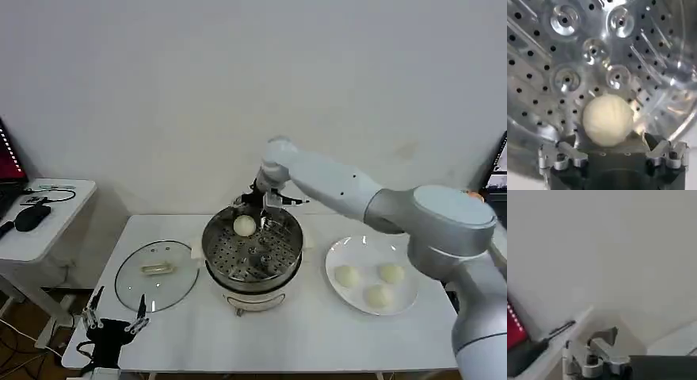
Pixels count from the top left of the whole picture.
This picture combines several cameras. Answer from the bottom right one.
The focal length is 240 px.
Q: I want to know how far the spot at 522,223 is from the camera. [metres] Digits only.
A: 0.76
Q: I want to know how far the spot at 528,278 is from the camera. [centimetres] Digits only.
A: 82
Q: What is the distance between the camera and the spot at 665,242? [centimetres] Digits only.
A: 65
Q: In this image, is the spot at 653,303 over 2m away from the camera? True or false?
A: False.
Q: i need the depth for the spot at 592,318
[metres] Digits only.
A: 0.74
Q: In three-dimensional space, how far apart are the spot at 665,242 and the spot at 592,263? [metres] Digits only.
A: 0.23
